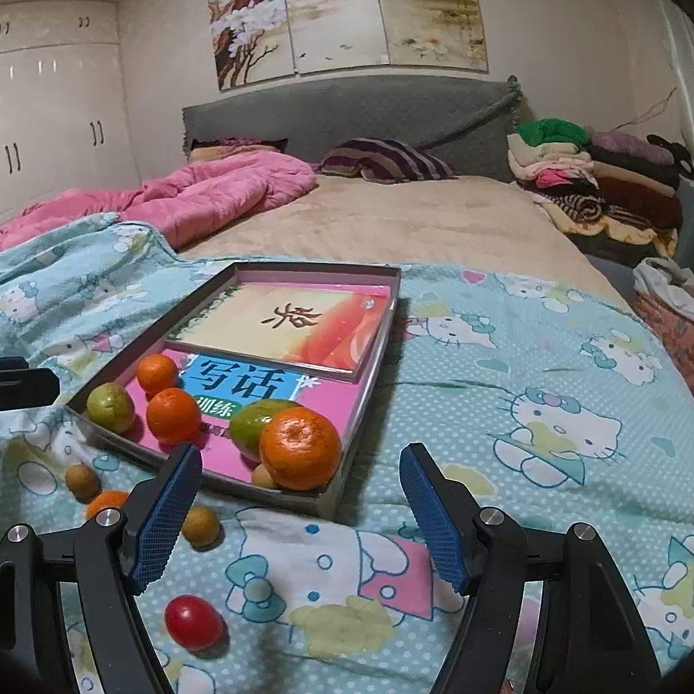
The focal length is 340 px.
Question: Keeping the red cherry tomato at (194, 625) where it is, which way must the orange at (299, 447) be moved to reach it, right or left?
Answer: Left

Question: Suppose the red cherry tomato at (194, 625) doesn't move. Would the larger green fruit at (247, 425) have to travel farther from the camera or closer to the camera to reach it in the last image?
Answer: Closer

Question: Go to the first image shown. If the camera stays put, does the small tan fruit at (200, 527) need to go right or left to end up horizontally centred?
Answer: Right

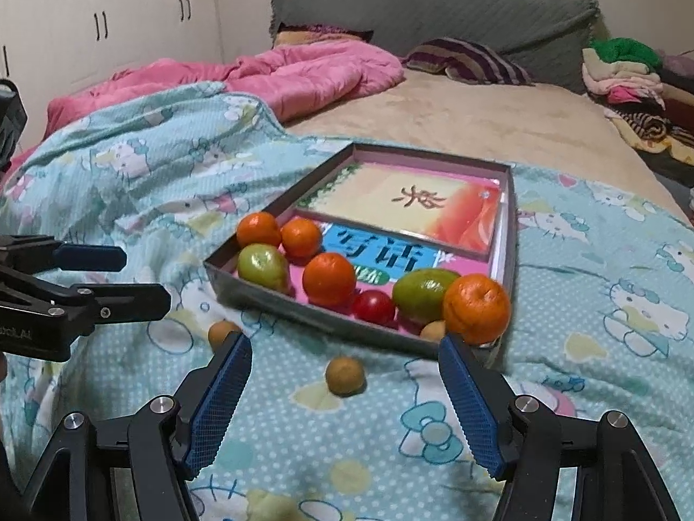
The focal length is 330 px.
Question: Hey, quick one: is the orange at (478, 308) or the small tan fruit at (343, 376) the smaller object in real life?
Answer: The small tan fruit

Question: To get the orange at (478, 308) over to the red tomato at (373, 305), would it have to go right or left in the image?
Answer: Left

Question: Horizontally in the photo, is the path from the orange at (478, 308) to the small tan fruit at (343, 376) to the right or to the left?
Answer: Left

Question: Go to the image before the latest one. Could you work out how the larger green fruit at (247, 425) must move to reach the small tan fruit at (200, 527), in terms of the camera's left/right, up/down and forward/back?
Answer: Left 0.022 meters, down 0.052 meters and back 0.036 meters

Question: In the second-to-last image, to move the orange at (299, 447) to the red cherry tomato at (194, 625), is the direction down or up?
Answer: Down

